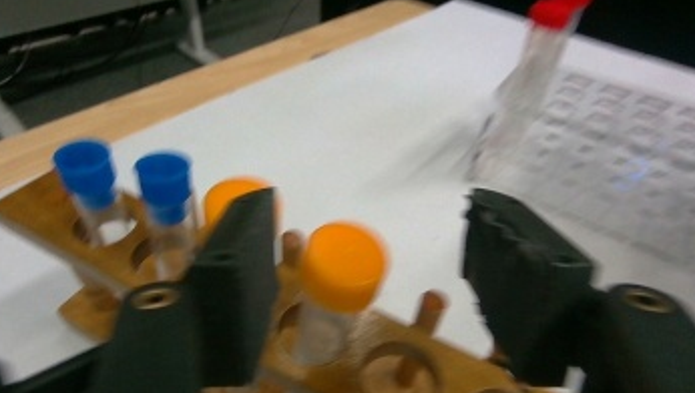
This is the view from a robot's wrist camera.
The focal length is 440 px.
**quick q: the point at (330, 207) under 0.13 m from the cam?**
No

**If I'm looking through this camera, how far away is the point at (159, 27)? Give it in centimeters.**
It's 204.0 cm away.

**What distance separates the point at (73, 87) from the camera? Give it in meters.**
It's roughly 1.591 m from the lens.

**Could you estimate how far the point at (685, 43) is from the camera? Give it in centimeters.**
Approximately 83.5 cm.

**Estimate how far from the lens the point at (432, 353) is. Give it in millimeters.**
Maybe 130 mm.

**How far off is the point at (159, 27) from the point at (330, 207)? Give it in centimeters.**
roughly 210.8 cm

